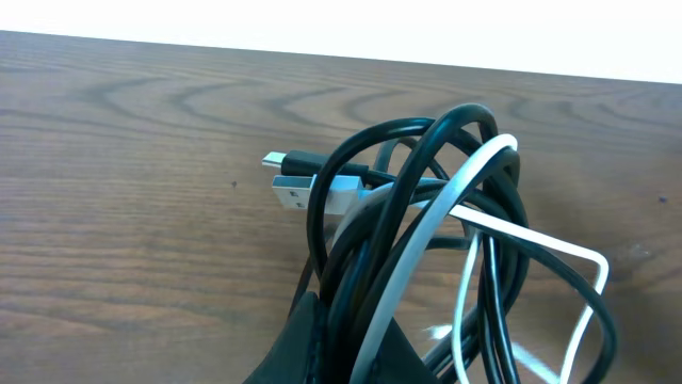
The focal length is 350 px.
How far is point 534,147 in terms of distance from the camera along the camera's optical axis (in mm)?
457

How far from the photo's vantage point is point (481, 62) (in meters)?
0.520

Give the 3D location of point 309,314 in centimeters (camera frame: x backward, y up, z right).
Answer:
(-7.9, -2.8, -0.8)

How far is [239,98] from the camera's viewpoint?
0.414 meters

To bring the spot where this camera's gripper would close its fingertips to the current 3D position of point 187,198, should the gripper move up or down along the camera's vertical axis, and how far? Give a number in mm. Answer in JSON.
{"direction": "up", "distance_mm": 27}

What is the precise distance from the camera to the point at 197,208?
0.332 m

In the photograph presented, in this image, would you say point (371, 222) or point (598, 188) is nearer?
point (371, 222)

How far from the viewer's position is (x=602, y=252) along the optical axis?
388 mm

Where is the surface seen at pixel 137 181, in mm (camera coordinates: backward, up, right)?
(-336, 10, -201)

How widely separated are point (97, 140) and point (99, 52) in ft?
0.449

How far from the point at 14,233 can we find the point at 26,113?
140 millimetres

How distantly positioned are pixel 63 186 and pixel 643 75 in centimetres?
83.1

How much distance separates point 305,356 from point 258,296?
254 mm

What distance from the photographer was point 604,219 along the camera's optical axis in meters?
0.413

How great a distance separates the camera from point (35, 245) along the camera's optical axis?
28.9 centimetres

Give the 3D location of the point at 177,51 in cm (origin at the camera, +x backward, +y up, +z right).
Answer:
(-43.7, 17.8, -21.2)

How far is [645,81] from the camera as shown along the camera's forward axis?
59.0 centimetres

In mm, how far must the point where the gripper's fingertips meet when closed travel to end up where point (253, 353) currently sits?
217

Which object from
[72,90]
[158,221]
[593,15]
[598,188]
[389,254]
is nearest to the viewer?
[389,254]

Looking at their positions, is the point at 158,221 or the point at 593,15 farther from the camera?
the point at 593,15

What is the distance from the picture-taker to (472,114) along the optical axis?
0.090 meters

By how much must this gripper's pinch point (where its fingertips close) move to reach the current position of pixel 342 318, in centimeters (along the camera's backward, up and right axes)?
(1.3, 0.4, 0.1)

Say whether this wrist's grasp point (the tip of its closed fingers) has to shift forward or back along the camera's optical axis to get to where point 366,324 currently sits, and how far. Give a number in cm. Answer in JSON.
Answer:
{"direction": "back", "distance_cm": 1.8}

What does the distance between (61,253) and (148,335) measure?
4.21 inches

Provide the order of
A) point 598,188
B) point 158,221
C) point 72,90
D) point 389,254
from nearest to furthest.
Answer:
1. point 389,254
2. point 158,221
3. point 72,90
4. point 598,188

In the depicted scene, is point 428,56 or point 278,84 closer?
point 278,84

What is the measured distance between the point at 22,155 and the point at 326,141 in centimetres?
29.9
